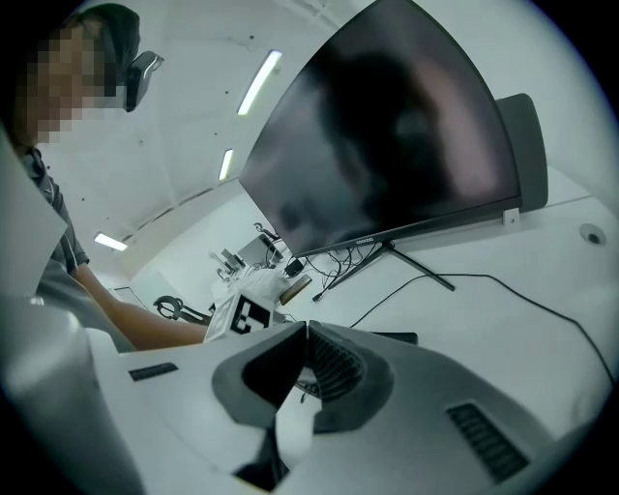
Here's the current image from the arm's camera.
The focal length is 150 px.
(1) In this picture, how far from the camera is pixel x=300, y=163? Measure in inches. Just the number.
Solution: 11.6
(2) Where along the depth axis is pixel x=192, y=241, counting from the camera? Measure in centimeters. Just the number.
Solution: 328.7
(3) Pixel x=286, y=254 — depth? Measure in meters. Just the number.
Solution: 1.032
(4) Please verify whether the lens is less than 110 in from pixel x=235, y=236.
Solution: No.
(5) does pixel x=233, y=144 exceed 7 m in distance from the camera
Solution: No.
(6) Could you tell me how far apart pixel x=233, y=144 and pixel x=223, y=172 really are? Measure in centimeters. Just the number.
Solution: 75.5
